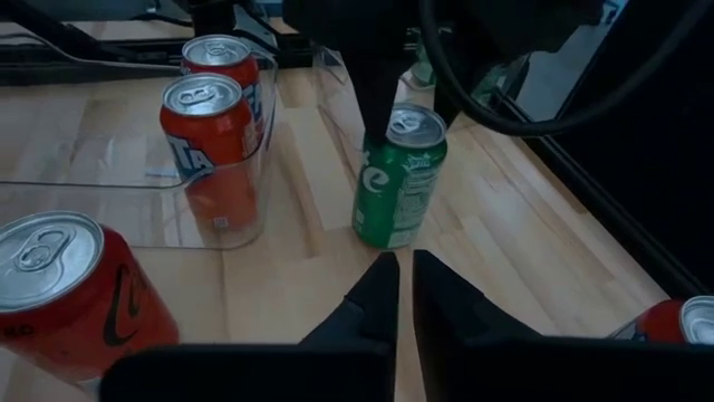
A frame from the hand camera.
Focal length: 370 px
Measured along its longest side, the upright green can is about 13.1 cm.
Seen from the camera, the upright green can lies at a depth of 26.9 cm.
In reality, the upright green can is 5.9 cm wide.
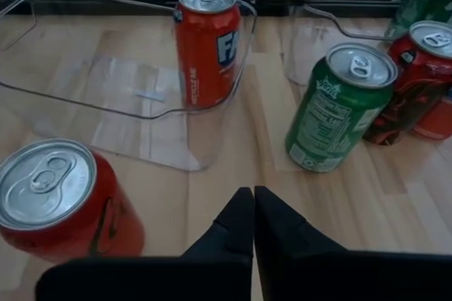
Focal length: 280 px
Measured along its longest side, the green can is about 12.9 cm.
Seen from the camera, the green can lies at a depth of 21.6 cm.
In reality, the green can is 6.4 cm wide.
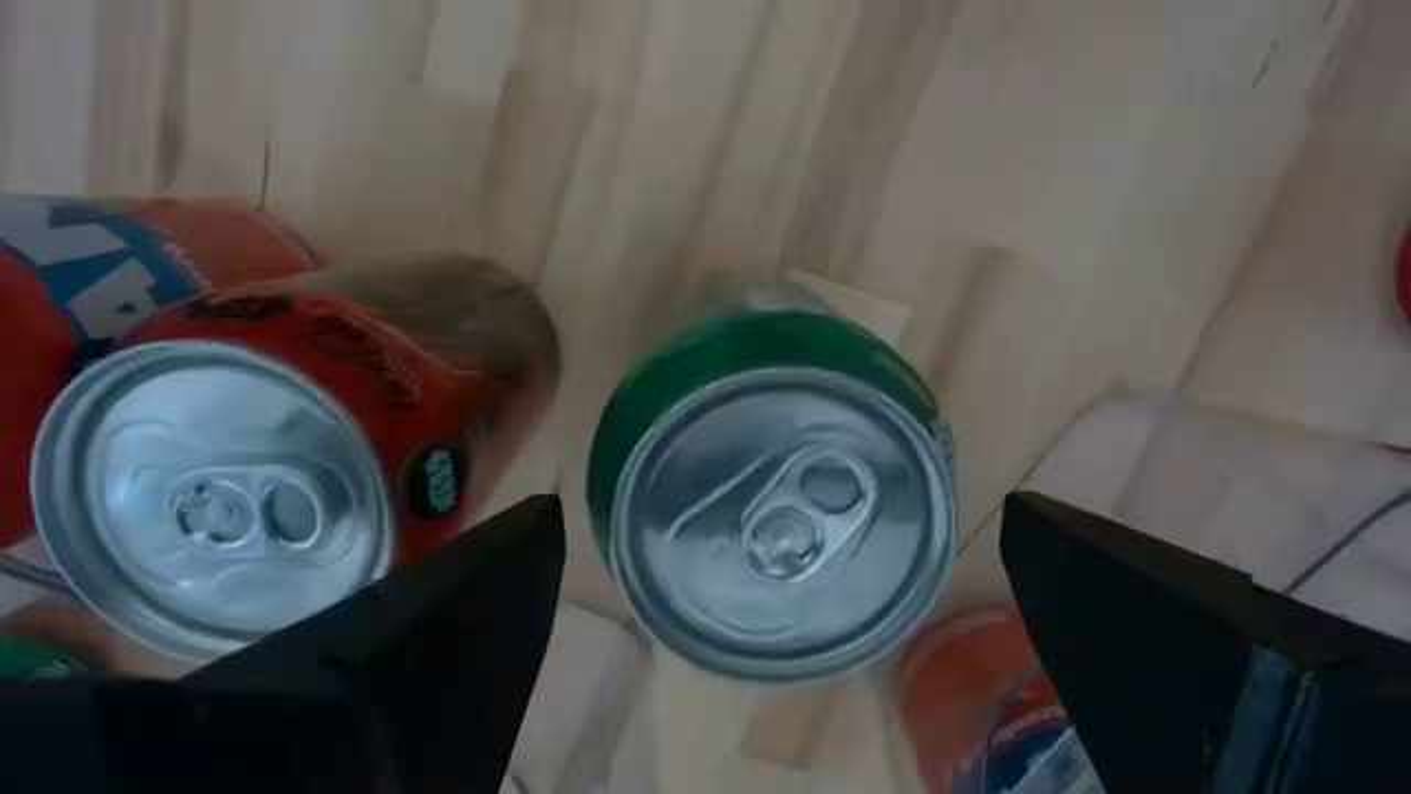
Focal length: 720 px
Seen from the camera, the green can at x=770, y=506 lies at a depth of 11.0 cm.
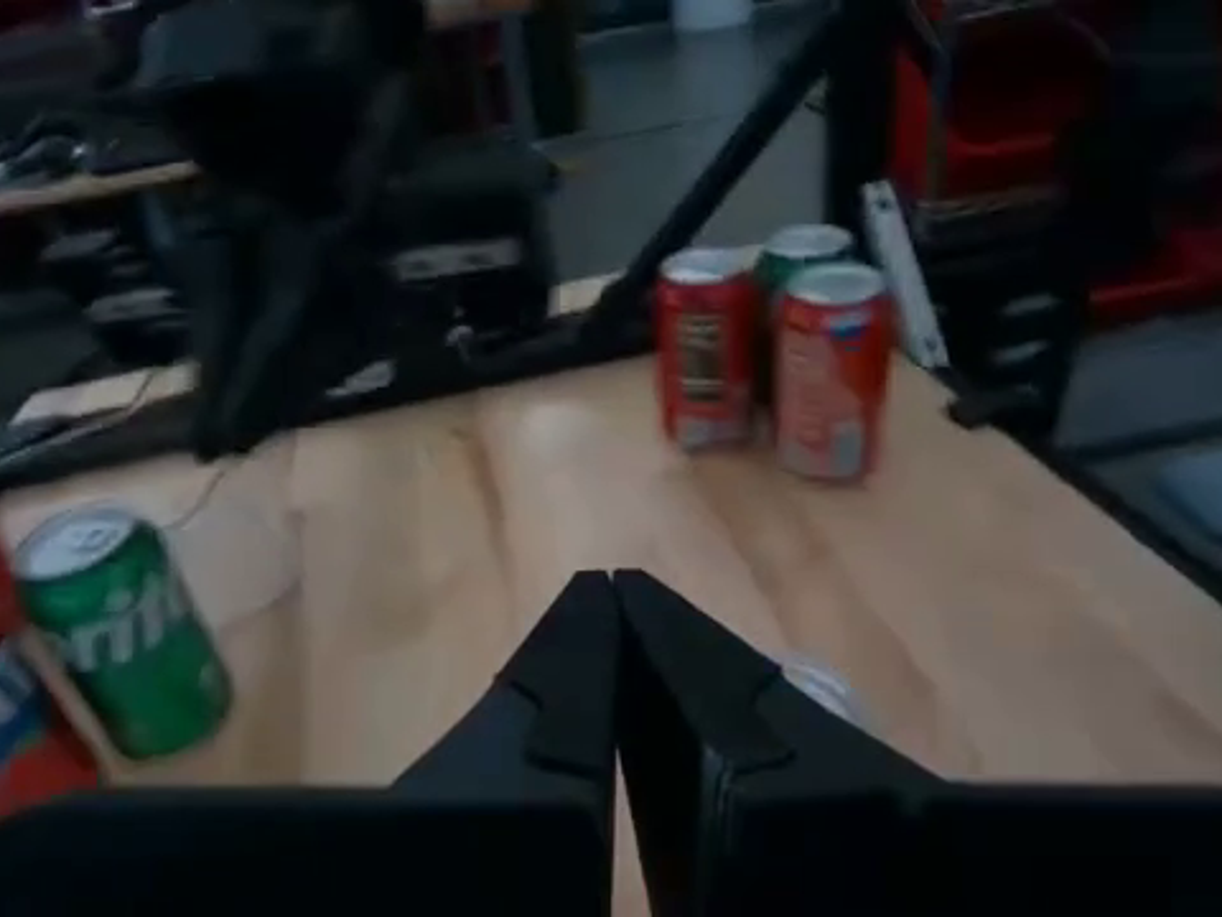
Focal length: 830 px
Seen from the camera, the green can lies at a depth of 36.2 cm.
